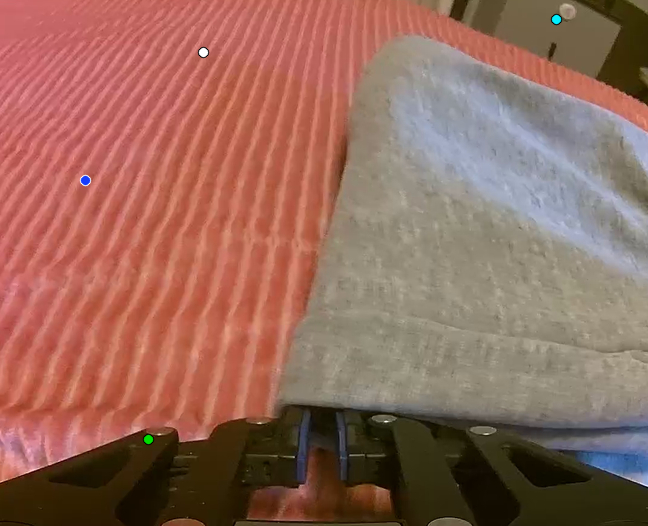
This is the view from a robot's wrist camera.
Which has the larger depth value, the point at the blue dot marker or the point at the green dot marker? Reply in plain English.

Probably the point at the blue dot marker.

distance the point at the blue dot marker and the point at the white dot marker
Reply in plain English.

Around 0.18 metres, point to point.

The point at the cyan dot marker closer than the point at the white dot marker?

Nope

